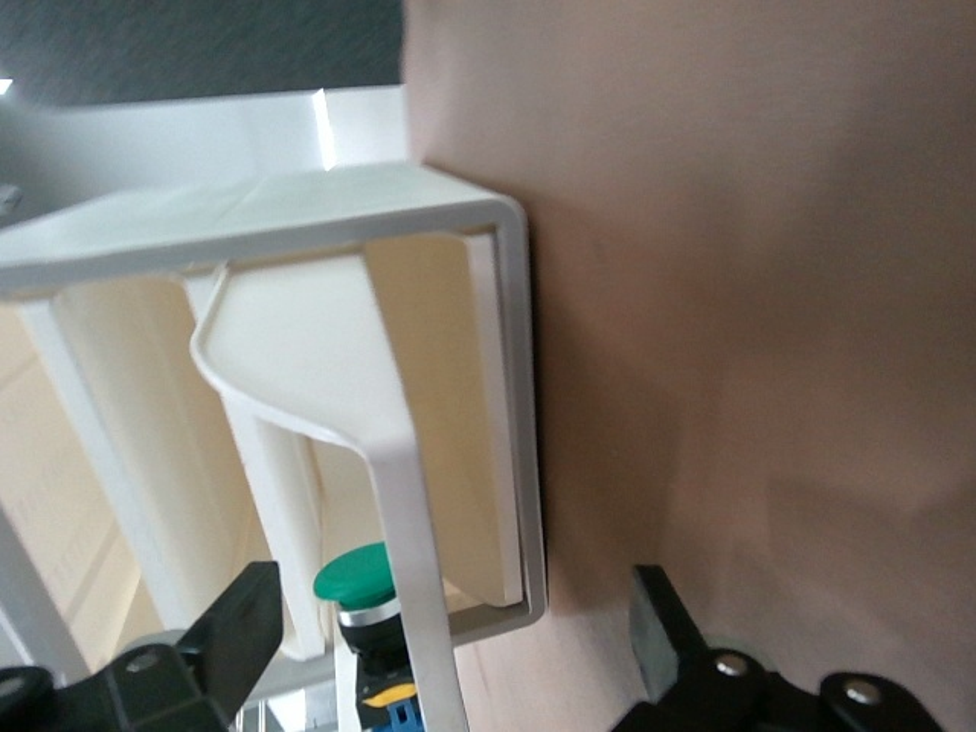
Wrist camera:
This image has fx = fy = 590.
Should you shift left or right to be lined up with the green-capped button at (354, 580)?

Left.

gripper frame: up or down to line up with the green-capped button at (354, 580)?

Down.

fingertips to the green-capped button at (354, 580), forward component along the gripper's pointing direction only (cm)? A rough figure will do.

7cm.

